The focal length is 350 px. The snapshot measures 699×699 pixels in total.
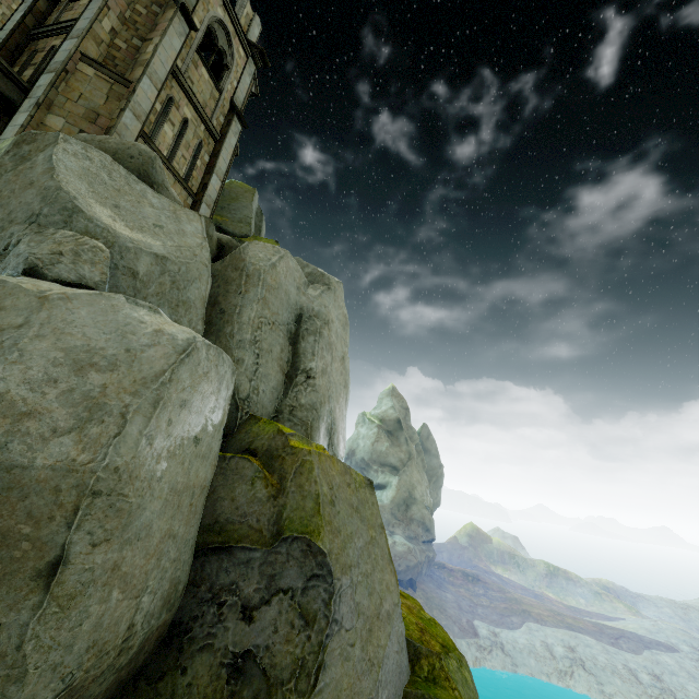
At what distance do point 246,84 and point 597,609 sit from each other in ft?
260

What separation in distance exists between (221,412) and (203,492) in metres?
1.46

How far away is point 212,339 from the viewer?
10641 mm

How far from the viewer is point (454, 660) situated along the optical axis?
956cm

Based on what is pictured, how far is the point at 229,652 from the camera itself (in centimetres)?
620

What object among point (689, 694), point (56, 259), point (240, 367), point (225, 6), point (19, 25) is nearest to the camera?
point (56, 259)

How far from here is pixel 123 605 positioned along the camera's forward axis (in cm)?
452

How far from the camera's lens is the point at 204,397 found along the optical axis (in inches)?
229

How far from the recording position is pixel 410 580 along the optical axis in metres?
43.2

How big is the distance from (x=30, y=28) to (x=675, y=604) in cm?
10552

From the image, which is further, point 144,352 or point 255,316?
point 255,316

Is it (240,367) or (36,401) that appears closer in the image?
(36,401)

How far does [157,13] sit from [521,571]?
3279 inches

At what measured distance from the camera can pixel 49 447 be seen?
395cm

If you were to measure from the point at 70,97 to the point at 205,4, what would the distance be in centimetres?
886

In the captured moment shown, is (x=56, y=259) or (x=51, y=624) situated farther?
(x=56, y=259)

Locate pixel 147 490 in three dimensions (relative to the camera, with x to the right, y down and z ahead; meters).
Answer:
(-2.64, 1.85, 4.58)

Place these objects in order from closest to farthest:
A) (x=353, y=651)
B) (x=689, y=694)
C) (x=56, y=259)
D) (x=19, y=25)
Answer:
1. (x=56, y=259)
2. (x=353, y=651)
3. (x=19, y=25)
4. (x=689, y=694)

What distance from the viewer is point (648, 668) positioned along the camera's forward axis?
1431 inches

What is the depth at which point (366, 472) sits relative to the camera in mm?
57312

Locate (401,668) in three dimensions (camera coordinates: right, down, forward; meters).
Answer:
(1.17, 7.23, 7.91)

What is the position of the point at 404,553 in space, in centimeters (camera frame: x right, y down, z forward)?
(696, 2570, 4409)

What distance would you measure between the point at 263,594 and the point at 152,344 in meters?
5.18
